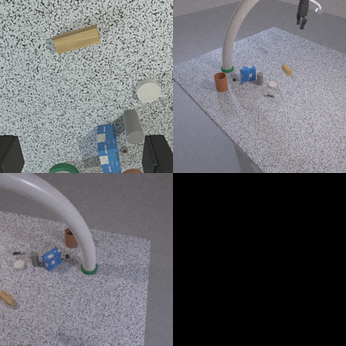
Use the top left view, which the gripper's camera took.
- The box at (108,150) vs point (13,120), which is nearer the lens?
- the box at (108,150)
- Nearer to camera: the block at (76,39), or the cap at (147,90)?
- the block
- Which sits closer to the camera, the nut at (124,149) or point (99,78), in this frame?
- point (99,78)
- Which one is more distant from the lens: point (159,121) or point (70,5)?
- point (159,121)
- How far does the camera sit from the cylinder at (133,127)?
- 0.450 m
- Please tell me the depth of point (170,75) as seen from the camera.
- 0.458 m
- Work out how far point (124,171) is from the camera's viewpoint.
- 0.623 m
